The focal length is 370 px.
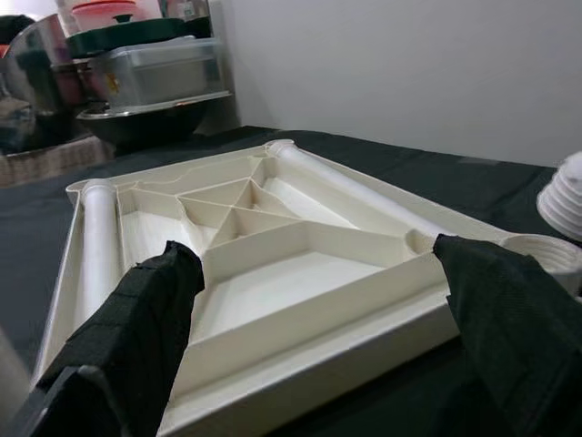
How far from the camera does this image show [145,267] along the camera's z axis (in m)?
0.083

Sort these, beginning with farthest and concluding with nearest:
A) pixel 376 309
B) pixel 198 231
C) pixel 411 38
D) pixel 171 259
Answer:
pixel 411 38 > pixel 198 231 > pixel 376 309 > pixel 171 259

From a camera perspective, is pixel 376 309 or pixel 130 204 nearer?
pixel 376 309

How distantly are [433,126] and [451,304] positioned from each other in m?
0.628

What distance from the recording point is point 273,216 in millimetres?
357

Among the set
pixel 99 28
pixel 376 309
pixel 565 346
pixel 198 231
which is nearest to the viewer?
pixel 565 346

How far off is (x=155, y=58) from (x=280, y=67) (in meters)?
0.292

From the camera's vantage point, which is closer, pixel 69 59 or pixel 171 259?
pixel 171 259

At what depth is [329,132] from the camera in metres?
0.812

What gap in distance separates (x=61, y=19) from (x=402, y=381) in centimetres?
128.1

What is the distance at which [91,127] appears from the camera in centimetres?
88.7

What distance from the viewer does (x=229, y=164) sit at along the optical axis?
550mm

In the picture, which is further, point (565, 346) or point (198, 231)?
point (198, 231)

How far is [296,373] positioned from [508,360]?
0.340ft

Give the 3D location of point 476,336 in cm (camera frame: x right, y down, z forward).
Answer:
(4.1, 2.7, 8.2)

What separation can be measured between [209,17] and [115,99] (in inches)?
12.49

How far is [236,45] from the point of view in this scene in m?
0.905

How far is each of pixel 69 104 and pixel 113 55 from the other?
11.60 inches

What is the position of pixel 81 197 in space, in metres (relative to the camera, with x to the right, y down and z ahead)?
(-0.262, -0.026, 0.452)

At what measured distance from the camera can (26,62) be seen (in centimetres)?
96.3

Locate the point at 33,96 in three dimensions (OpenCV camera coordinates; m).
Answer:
(-0.691, -0.323, 0.971)

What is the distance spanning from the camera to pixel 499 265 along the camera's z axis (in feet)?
0.250

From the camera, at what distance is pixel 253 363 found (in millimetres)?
202
